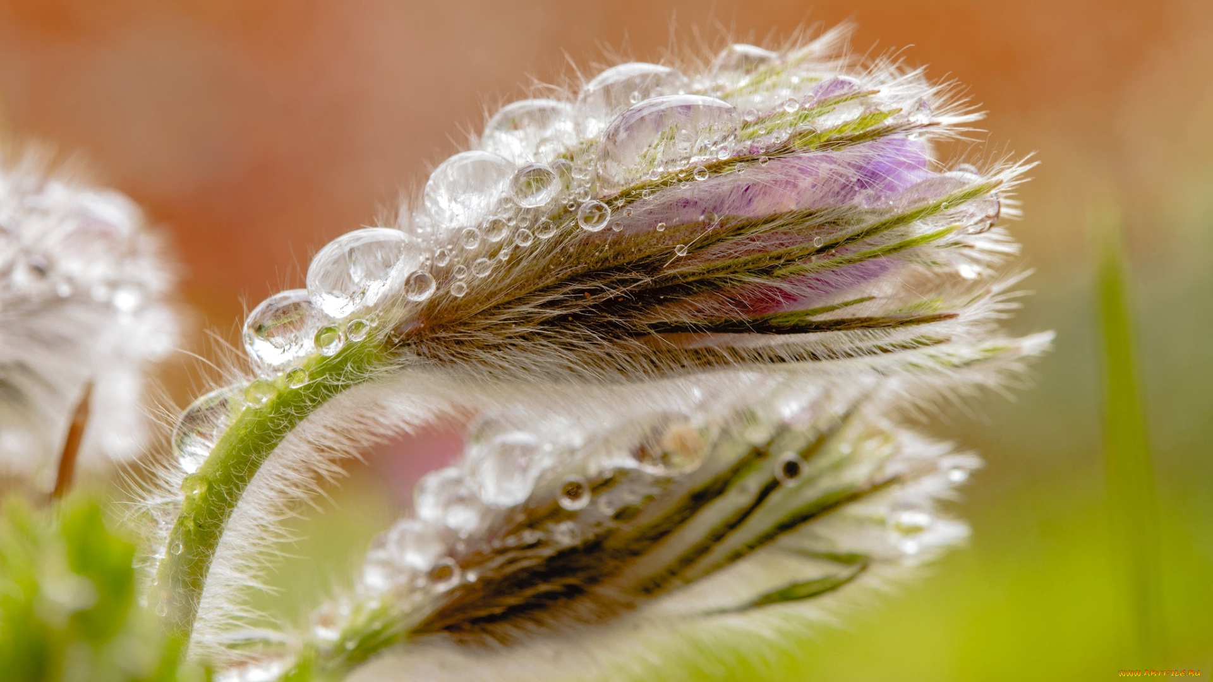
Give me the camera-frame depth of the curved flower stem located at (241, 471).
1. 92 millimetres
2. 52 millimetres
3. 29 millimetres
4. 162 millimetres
2

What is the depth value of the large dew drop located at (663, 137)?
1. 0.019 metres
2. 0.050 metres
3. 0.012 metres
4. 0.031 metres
2

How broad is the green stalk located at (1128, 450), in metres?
0.002 metres

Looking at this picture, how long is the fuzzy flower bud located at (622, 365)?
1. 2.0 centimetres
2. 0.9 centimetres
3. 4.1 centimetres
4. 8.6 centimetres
3

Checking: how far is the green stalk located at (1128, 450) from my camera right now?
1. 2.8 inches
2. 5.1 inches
1

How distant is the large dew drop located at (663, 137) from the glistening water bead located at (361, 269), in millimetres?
14 millimetres

